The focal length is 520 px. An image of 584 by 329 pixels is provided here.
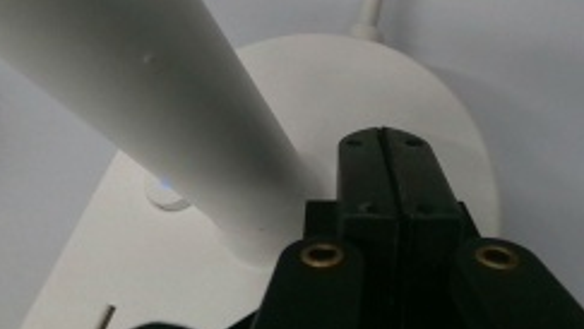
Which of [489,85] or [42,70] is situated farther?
[489,85]

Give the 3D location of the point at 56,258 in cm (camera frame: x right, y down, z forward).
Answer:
(-7.5, 3.0, 17.4)

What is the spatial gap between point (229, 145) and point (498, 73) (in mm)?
106

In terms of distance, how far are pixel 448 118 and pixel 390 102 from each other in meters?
0.015

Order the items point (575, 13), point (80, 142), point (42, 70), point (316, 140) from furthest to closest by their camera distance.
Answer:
1. point (80, 142)
2. point (575, 13)
3. point (316, 140)
4. point (42, 70)

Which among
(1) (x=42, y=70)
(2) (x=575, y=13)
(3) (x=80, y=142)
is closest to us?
(1) (x=42, y=70)

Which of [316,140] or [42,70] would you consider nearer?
[42,70]

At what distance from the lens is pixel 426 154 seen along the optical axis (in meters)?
0.089

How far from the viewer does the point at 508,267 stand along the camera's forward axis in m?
0.066

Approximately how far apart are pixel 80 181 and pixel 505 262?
0.153 m

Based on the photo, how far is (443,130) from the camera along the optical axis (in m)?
0.122

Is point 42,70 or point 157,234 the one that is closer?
point 42,70

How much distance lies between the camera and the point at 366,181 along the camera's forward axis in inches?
3.24

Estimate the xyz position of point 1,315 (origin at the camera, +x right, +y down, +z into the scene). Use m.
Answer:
(-0.091, 0.047, 0.172)

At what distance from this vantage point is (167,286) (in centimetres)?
12.6

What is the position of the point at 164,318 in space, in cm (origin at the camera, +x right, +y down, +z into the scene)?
(-2.9, 3.5, 12.3)

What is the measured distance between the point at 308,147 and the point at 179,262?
0.043 metres

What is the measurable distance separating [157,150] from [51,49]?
24 millimetres

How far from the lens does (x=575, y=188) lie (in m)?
0.134

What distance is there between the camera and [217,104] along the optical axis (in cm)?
7.2

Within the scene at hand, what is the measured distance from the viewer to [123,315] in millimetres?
127

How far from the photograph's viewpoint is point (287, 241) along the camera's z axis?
0.093 meters

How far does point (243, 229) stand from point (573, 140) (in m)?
0.102
